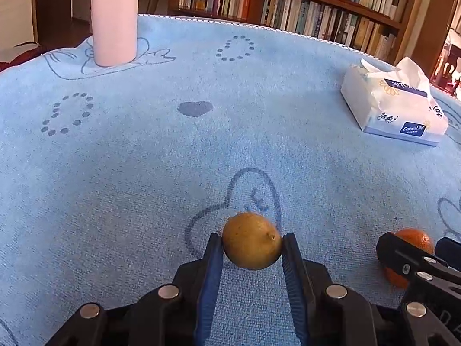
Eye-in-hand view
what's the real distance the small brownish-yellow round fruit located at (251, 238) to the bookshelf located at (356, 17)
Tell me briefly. Close to 1283 mm.
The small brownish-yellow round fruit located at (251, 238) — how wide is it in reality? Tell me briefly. About 25 mm across.
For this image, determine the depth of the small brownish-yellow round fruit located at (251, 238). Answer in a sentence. It's 110 mm away.
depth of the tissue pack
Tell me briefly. About 251 mm from the camera.
